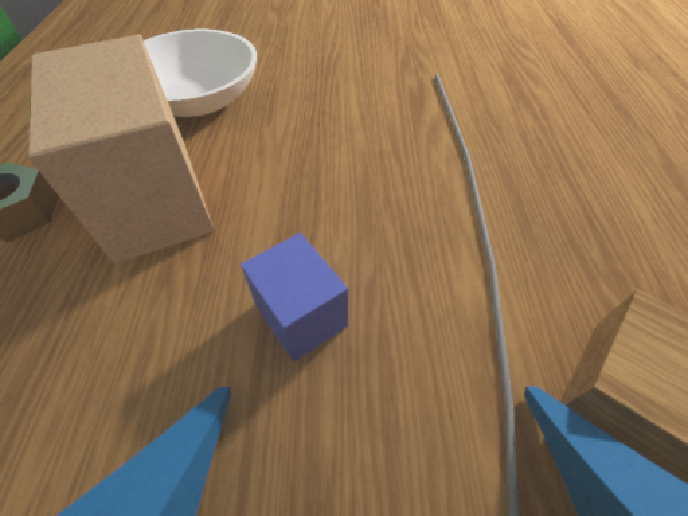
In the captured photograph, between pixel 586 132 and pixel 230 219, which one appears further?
pixel 586 132

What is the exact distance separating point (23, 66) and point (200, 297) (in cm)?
25.4

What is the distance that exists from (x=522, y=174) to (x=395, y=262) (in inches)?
3.64

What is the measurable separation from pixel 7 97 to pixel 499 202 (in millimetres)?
311

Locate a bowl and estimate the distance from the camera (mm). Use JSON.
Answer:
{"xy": [202, 69], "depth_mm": 262}

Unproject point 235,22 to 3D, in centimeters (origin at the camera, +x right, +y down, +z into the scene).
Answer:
(-8.8, -19.3, 31.8)

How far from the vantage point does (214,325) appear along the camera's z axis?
6.09 inches

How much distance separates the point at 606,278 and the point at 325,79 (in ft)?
0.672

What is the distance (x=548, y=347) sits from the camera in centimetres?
14.9

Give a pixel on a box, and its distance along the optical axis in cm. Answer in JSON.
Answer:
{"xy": [113, 147], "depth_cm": 13.4}

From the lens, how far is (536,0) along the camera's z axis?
1.122ft

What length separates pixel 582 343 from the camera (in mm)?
150

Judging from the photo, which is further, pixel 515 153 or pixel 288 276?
pixel 515 153

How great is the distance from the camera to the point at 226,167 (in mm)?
211

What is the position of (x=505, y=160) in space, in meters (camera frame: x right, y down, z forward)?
(0.089, -0.054, 0.214)

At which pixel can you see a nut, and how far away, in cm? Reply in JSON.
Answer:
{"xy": [26, 202], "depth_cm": 17.5}

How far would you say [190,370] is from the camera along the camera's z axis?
144 millimetres

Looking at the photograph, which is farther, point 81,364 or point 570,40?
point 570,40

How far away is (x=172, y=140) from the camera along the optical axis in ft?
0.464

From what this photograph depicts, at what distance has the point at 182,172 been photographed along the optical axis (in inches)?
6.01

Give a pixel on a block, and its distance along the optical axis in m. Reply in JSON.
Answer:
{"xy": [297, 294], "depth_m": 0.130}
